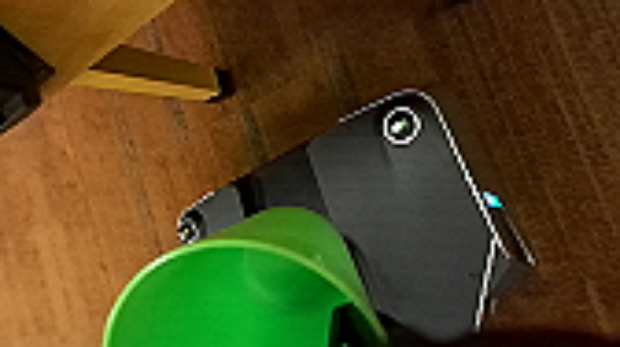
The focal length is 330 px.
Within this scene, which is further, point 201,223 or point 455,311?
point 201,223

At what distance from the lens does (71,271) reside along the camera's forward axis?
5.568ft

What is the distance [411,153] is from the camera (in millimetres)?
480

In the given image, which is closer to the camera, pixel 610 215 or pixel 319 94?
pixel 610 215

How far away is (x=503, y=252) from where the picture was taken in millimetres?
424

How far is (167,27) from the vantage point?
114.8 cm

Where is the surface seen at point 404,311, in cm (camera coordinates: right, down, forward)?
(14.1, 20.6, 49.3)

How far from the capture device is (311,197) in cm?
62.3

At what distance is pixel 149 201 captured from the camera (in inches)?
50.61

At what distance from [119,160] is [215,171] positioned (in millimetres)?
549

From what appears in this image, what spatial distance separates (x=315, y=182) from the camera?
62.1cm

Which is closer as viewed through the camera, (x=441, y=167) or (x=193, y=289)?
(x=193, y=289)

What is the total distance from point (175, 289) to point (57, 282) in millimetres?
2159

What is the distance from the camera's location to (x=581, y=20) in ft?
1.932

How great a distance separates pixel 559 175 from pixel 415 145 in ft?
1.172

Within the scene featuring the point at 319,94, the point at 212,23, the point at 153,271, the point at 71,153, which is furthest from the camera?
the point at 71,153

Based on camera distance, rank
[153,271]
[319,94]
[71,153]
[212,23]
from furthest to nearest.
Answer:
[71,153] > [212,23] > [319,94] > [153,271]

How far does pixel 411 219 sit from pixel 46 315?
91.13 inches

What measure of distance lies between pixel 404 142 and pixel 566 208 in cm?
39.4

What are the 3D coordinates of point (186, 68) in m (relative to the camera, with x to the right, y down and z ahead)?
(-0.313, -0.270, 0.851)

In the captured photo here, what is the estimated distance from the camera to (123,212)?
138.6cm

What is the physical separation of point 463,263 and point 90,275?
174.6 cm

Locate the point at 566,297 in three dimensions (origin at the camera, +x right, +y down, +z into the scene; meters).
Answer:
(0.497, 0.239, 0.641)
